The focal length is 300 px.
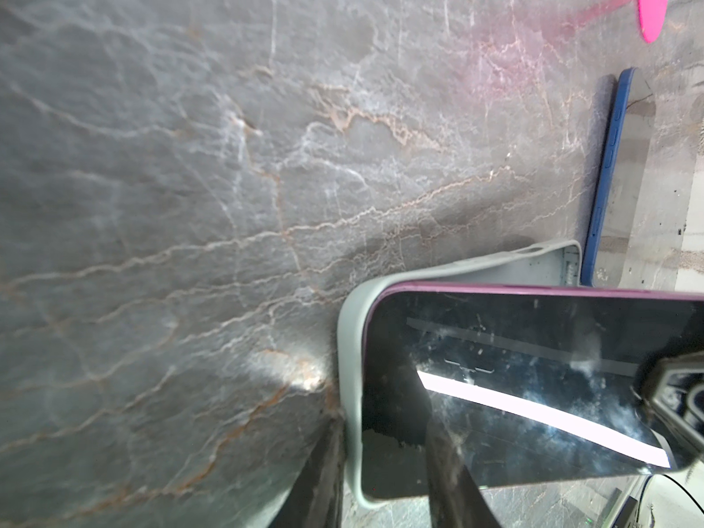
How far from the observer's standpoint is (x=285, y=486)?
93mm

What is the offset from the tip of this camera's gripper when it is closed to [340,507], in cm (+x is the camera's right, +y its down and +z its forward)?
(-1.3, 2.4, 0.3)

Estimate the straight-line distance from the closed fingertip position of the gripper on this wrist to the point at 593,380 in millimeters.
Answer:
82

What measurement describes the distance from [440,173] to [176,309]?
9.3 cm

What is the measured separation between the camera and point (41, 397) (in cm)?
6.3

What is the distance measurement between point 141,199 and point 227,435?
5.8 centimetres

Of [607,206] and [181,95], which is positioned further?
[607,206]

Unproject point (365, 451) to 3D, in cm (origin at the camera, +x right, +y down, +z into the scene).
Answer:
(0.5, 5.4, 9.1)

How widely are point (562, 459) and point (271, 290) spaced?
0.398 ft

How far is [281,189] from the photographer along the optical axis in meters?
0.080

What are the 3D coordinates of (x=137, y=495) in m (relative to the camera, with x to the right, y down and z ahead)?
(-0.048, 0.049, 0.073)

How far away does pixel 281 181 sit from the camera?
0.080 metres

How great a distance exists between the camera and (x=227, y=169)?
7.3cm

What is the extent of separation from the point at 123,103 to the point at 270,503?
4.01 inches

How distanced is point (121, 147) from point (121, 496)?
0.070m

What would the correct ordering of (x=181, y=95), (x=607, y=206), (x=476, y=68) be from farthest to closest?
(x=607, y=206) → (x=476, y=68) → (x=181, y=95)

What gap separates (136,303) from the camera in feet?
0.223

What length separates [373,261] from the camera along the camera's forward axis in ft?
0.324

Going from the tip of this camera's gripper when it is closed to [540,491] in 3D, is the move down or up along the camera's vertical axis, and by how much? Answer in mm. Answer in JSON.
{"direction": "down", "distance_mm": 109}

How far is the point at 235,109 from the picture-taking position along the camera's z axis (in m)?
0.072

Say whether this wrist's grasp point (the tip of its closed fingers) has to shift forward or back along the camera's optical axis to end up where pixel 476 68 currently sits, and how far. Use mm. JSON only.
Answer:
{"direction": "forward", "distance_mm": 18}

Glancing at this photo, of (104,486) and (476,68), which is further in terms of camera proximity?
(476,68)

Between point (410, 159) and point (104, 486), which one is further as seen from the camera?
point (410, 159)

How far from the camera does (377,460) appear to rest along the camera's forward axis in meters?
0.092

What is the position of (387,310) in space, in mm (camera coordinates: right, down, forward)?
(11, 13, 87)

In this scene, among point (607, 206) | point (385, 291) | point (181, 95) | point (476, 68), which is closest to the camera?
point (181, 95)

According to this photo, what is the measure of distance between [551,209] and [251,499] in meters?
0.187
